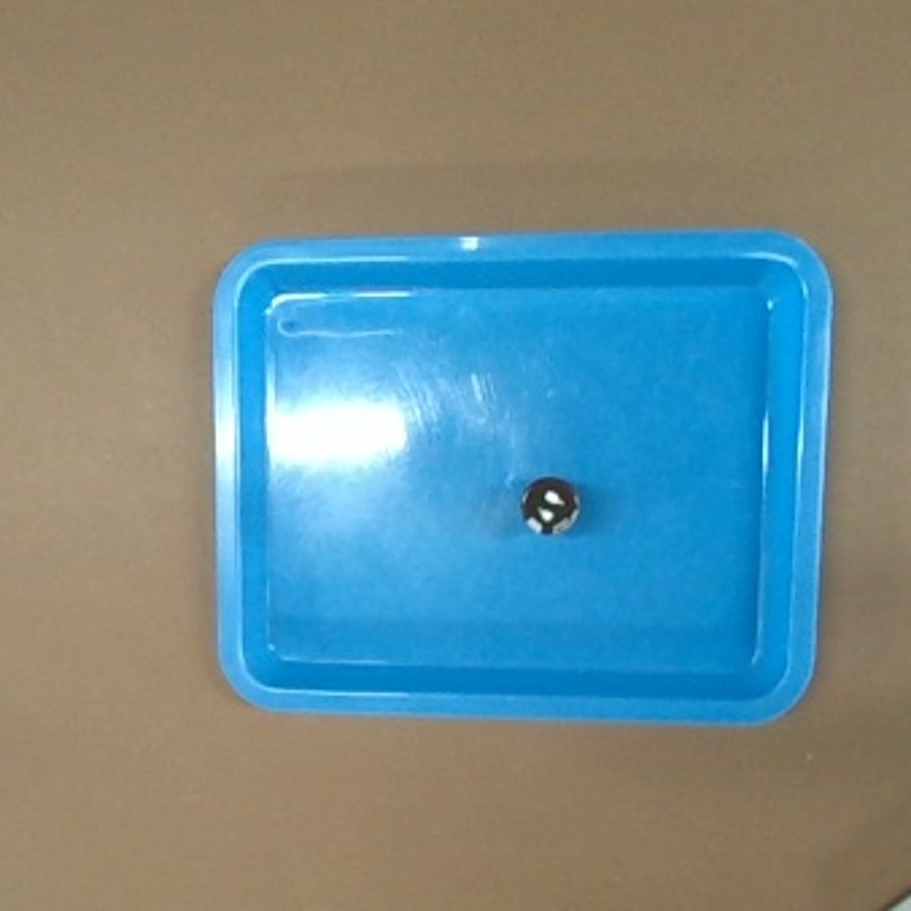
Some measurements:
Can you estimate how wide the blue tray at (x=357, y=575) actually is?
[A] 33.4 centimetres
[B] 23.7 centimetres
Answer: A
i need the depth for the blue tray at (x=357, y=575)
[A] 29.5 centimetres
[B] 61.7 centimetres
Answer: B
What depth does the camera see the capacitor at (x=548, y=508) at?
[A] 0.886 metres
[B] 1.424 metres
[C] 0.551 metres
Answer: C
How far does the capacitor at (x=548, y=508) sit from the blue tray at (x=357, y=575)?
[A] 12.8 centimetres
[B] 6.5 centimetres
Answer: A
